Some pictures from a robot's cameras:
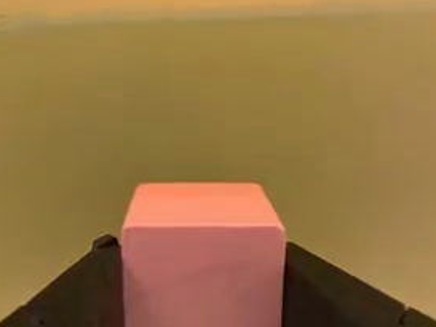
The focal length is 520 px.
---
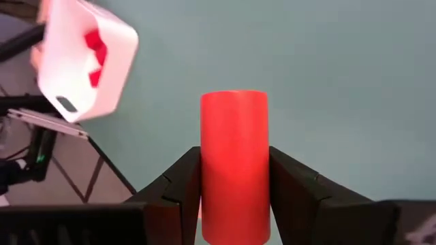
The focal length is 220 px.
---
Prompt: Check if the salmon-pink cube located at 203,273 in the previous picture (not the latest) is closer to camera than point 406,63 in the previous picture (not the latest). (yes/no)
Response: yes

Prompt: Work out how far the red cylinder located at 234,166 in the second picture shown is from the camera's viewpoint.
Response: Roughly 0.081 m from the viewpoint.

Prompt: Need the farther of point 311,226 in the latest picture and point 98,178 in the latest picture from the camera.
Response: Point 98,178 in the latest picture, I'd say.

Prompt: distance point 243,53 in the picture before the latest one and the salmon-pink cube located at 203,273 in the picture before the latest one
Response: I'd say 0.059 m.

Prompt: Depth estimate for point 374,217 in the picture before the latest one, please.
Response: 0.137 m or so.

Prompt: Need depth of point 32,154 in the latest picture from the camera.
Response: About 0.617 m.

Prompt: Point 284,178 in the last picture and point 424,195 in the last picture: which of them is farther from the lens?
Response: Point 424,195 in the last picture, by depth.

